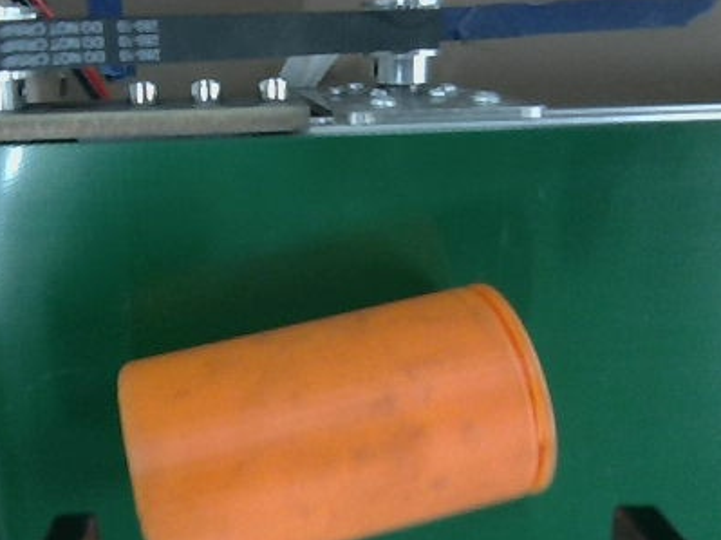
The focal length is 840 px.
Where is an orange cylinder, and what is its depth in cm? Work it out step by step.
Pixel: (335, 436)
Edges: (130, 480), (547, 384)
Apparent size = √((547 − 130)² + (480 − 384)²) = 428 px
True size ≈ 8.3 cm
Depth = focal length × true size ÷ apparent size = 840 × 8.3 ÷ 428 = 16.3 cm
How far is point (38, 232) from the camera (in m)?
0.176
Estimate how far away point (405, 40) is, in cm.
20.6
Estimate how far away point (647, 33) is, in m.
0.263
